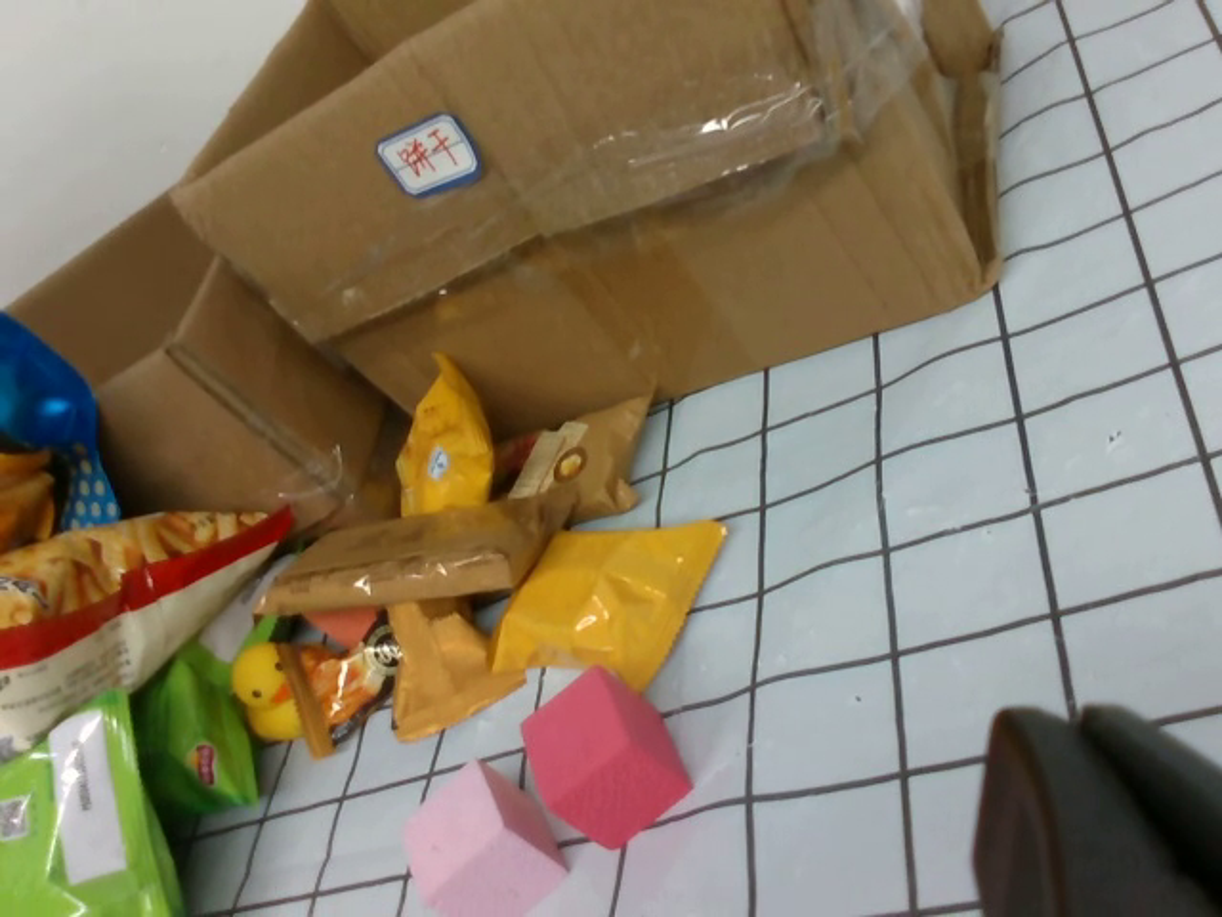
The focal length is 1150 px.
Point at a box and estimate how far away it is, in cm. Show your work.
Pixel: (711, 211)
Edges: (186, 216), (995, 216)
Apparent span = 995 - 186 = 809 px
Real span ≈ 31.0 cm
Distance = focal length * real span / apparent span = 1150 * 31.0 / 809 = 44.1 cm
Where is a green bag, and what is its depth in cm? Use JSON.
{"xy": [83, 841], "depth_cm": 42.8}
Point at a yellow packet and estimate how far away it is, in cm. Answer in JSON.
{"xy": [608, 597], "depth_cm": 41.5}
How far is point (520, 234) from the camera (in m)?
0.433
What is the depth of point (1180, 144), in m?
0.426
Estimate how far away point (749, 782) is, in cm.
36.3
